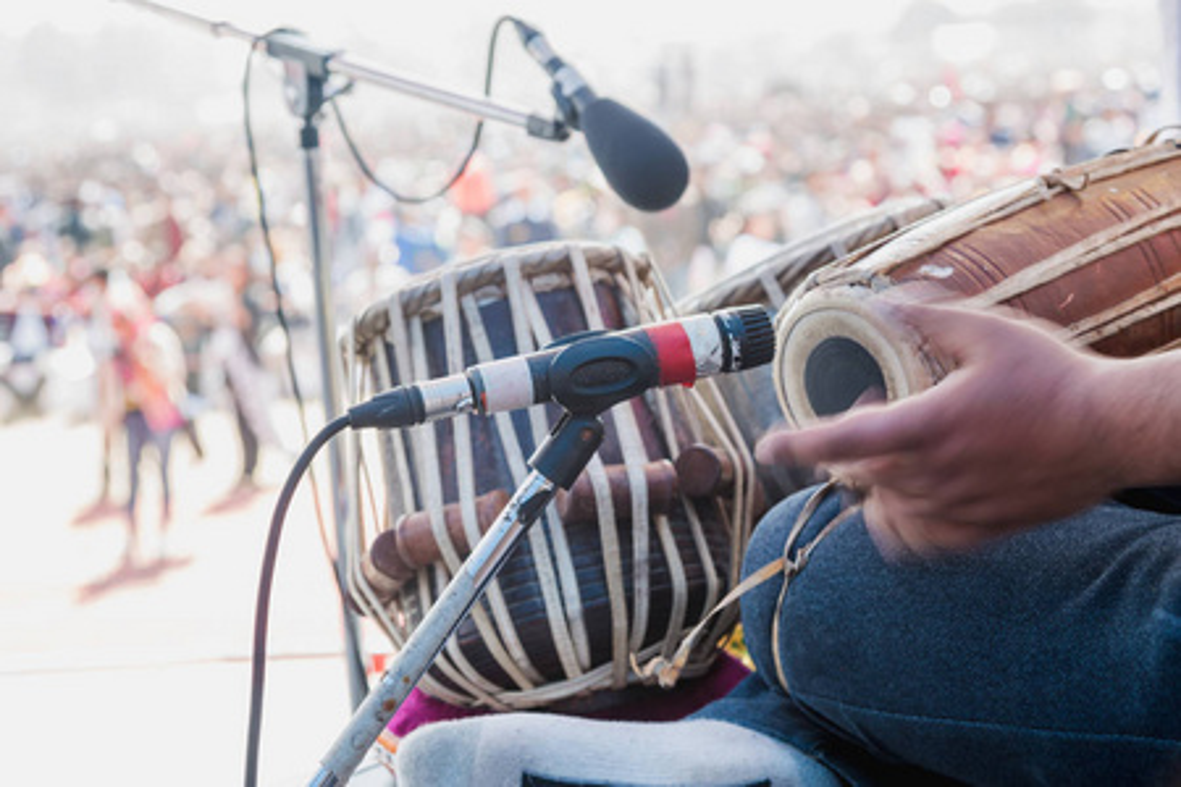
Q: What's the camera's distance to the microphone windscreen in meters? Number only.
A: 1.084
